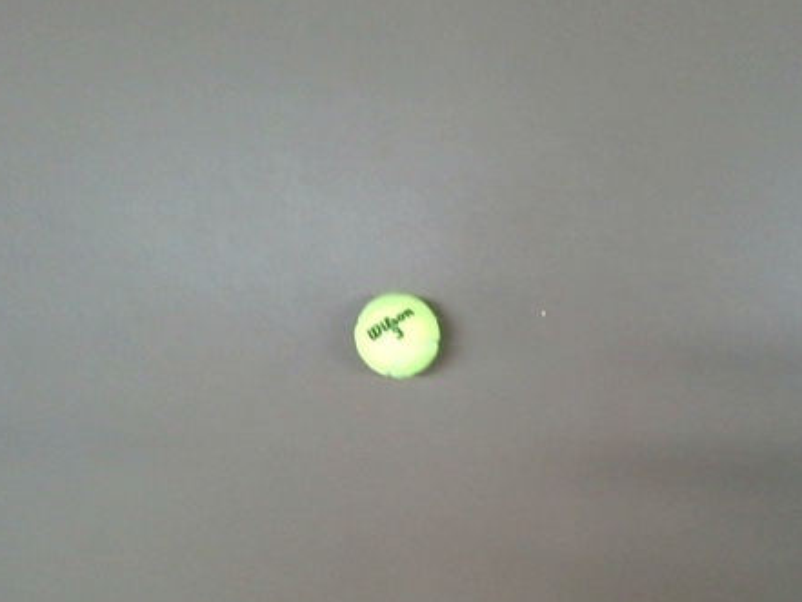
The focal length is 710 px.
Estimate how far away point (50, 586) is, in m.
0.676
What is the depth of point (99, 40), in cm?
59.9
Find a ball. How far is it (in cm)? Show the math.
Location: (397, 326)
Edge pixels: (355, 335), (439, 335)
Size in pixels = 439 - 355 = 84 px
Real size: about 6.7 cm
Distance from the camera = focal length * real size / size in pixels = 710 * 6.7 / 84 = 56.6 cm
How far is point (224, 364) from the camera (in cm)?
63.3
